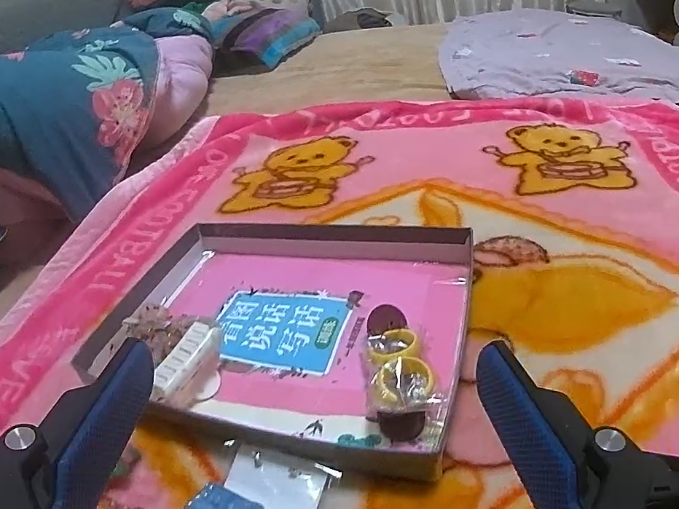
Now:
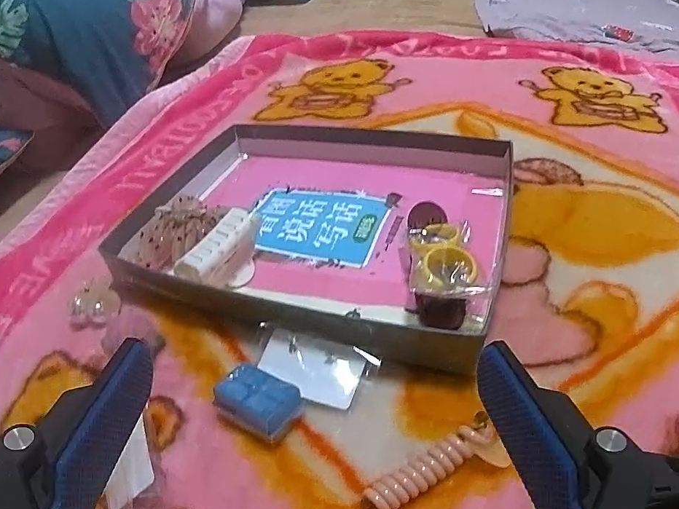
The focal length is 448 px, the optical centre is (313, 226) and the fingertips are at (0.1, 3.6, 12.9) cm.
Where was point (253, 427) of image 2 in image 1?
out of view
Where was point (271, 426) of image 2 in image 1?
out of view
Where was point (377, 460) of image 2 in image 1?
out of view
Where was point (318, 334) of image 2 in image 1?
[281, 450]
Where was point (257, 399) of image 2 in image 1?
out of view
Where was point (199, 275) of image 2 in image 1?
[165, 395]
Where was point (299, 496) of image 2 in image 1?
out of view
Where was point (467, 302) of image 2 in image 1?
[425, 411]
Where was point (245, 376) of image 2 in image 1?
[213, 495]
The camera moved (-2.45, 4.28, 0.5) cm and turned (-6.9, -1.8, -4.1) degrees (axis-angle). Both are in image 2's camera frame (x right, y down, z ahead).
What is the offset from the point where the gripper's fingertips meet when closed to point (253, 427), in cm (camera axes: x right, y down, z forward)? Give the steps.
Same point in image 1: out of view, so can't triangulate
Depth ≈ 22.4 cm
Right of the camera ≈ -3.3 cm
Down from the camera ≈ 10.9 cm
From the fingertips = (right, down, depth) - fingertips = (-3.3, 10.9, 22.4) - (0.1, 3.6, 12.9) = (-3.4, 7.3, 9.5) cm
Would closing now pinch that exact spot? no
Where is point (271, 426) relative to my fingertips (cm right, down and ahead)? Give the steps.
Same point in image 1: out of view, so can't triangulate
Depth ≈ 21.7 cm
Right of the camera ≈ -2.2 cm
Down from the camera ≈ 10.4 cm
From the fingertips = (right, down, depth) - fingertips = (-2.2, 10.4, 21.7) - (0.1, 3.6, 12.9) = (-2.3, 6.8, 8.8) cm
Would closing now pinch that exact spot? no
